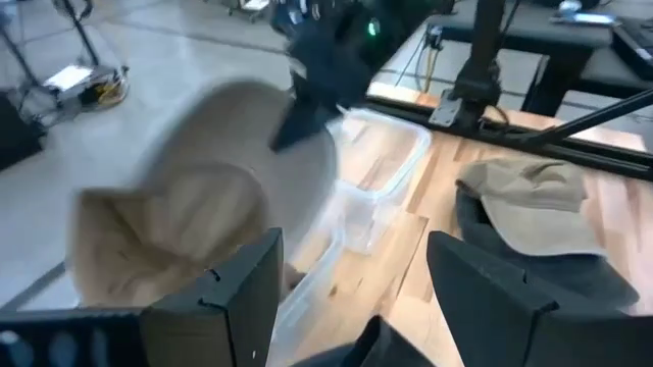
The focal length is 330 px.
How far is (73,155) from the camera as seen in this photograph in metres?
2.095

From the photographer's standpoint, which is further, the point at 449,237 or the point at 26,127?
the point at 26,127

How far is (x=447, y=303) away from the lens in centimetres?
9.2

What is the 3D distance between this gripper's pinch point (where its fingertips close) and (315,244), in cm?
45.4

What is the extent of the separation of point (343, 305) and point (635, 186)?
25.63 inches

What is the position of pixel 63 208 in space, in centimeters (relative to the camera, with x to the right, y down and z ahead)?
(-141.9, 11.5, 174.6)

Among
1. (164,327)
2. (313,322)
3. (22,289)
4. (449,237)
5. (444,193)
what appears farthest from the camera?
(22,289)

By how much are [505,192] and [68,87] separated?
297.0cm

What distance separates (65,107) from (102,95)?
0.844 feet

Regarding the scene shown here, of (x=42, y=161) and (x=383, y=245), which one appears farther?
(x=42, y=161)

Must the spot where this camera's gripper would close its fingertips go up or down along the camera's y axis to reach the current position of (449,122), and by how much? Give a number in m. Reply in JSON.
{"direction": "up", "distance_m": 0.167}

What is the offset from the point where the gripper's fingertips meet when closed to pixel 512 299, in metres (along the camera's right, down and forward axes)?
(0.027, 0.003, -0.044)

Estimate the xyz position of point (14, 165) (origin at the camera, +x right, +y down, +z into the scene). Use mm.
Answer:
(-1926, -131, 2002)

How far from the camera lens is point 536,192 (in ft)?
1.650

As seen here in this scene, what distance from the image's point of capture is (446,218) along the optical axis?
0.606m

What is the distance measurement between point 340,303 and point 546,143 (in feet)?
1.915

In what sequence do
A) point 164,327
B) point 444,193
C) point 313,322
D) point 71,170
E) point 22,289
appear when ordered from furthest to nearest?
1. point 71,170
2. point 22,289
3. point 444,193
4. point 313,322
5. point 164,327

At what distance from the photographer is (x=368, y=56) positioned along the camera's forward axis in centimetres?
27.2

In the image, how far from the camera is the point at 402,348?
1.332 feet

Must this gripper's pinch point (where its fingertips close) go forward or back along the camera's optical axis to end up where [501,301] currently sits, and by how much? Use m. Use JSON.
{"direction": "back", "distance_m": 0.041}

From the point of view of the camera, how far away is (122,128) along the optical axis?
2.334 metres

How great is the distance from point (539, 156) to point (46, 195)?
2.317 m

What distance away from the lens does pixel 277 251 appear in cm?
9.2

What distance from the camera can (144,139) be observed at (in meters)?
2.237

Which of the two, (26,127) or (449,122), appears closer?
(449,122)

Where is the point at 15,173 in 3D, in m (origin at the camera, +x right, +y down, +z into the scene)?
(-1.877, -0.079, 1.957)

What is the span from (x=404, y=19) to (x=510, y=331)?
9.80 inches
